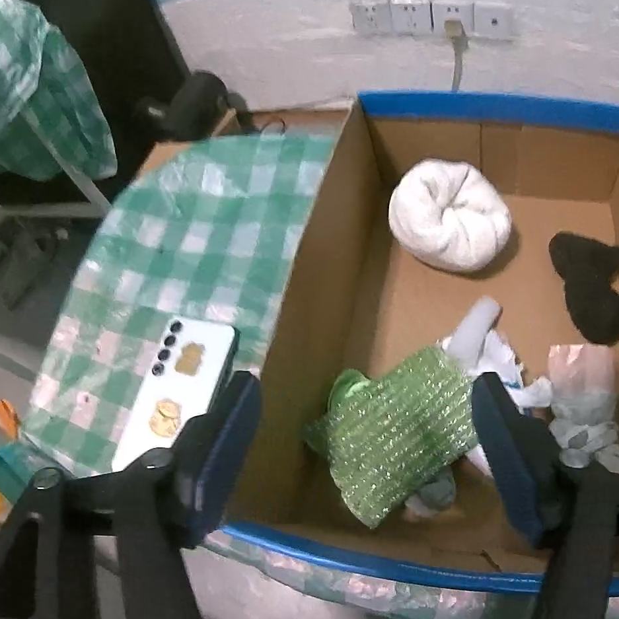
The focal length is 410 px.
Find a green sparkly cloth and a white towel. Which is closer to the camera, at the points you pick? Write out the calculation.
Green sparkly cloth: pixel (390, 433), depth ≈ 22.6 cm
White towel: pixel (448, 215), depth ≈ 28.4 cm
Comparison: 22.6 < 28.4
Closer: green sparkly cloth
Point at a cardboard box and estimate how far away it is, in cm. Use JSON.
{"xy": [581, 167], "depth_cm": 29.5}
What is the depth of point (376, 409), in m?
0.237
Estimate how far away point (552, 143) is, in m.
0.283
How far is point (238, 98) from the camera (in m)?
1.014
